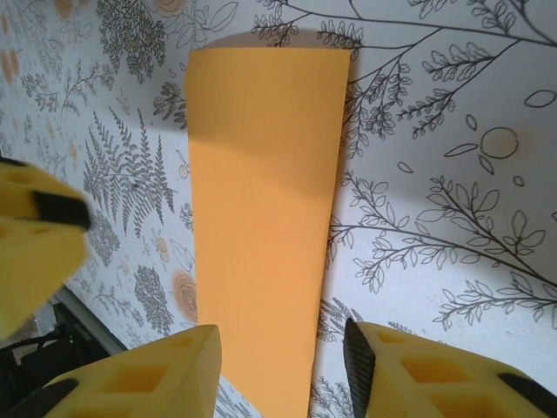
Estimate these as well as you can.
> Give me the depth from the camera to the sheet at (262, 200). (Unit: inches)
6.3 inches
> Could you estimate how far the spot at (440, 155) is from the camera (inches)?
4.1 inches
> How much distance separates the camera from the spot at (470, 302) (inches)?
4.3 inches
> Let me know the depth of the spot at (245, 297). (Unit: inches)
7.4 inches
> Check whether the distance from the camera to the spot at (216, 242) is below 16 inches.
yep
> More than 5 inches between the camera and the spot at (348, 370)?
nope
